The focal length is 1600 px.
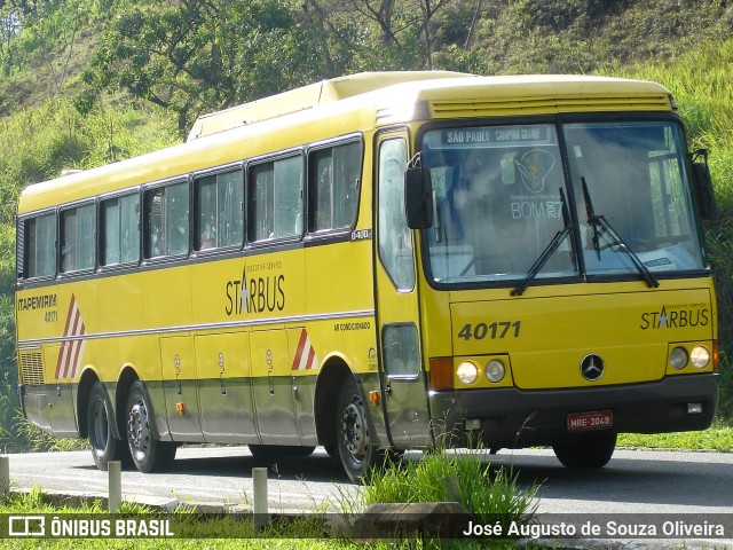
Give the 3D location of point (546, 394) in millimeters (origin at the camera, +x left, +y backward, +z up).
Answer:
(-1403, -12414, -931)

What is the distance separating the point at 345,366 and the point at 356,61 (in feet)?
60.6

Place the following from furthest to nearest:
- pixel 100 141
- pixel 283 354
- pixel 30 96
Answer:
pixel 30 96 → pixel 100 141 → pixel 283 354

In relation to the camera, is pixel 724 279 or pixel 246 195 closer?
pixel 246 195

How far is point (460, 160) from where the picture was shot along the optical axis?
41.9 feet

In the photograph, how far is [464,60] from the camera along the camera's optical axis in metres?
31.6

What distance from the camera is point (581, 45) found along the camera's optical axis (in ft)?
116

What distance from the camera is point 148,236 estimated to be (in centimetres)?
1825

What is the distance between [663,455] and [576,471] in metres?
1.73

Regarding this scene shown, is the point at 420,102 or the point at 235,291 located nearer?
the point at 420,102

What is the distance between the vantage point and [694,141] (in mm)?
25312

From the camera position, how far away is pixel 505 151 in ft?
42.1

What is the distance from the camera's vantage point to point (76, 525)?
11531 millimetres

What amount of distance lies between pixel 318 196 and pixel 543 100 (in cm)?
253

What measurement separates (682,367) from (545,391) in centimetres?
121

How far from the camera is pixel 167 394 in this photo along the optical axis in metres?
17.8

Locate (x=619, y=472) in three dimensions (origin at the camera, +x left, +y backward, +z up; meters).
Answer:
(-2.28, -14.41, -1.78)

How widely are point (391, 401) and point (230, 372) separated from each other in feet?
11.9

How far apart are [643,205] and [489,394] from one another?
82.3 inches

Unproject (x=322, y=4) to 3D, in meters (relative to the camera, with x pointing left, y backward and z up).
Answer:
(1.21, -43.84, 7.44)

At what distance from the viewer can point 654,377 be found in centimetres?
1268

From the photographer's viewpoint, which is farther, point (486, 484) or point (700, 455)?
point (700, 455)

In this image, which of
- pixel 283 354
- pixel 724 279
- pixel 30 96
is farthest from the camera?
pixel 30 96
